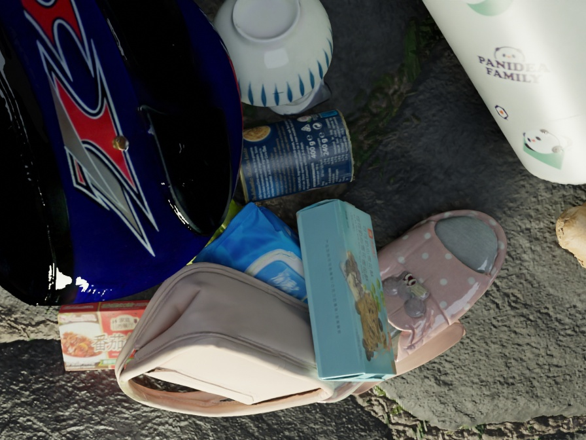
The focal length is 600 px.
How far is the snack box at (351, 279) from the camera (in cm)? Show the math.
Opposite edges: (331, 199), (358, 381)
True size ≈ 18.3 cm
Apparent size = √((358 - 331)² + (381 - 199)²) = 184 px
Depth = focal length · true size / apparent size = 600 · 18.3 / 184 = 59.7 cm
